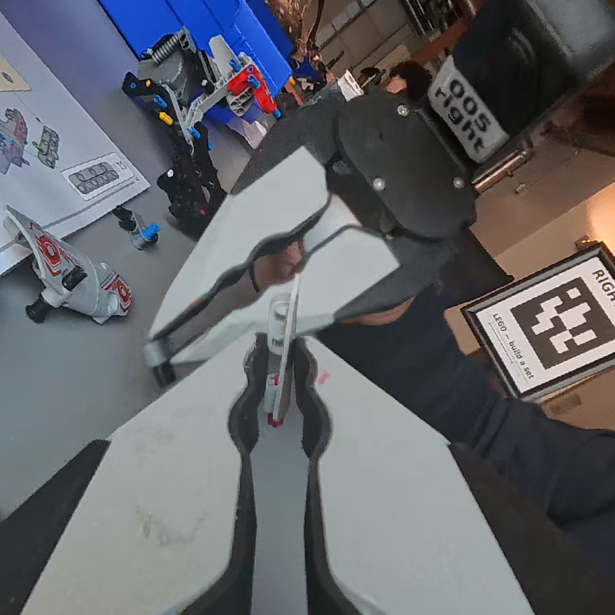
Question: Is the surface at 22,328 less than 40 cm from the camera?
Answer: Yes

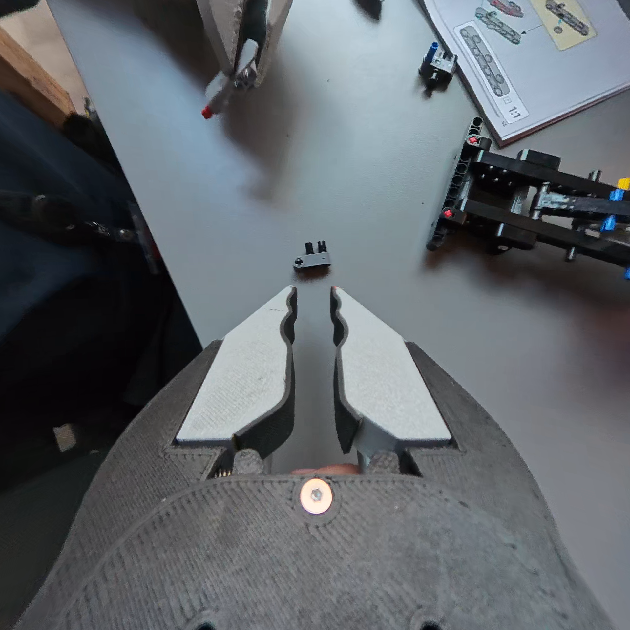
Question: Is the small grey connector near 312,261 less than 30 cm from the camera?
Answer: Yes

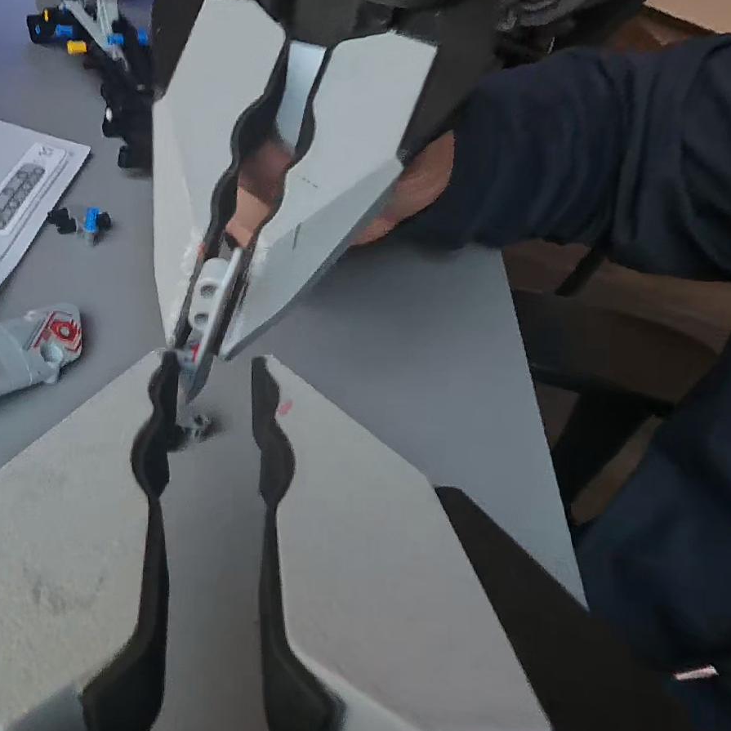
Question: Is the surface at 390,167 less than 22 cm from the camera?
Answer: Yes

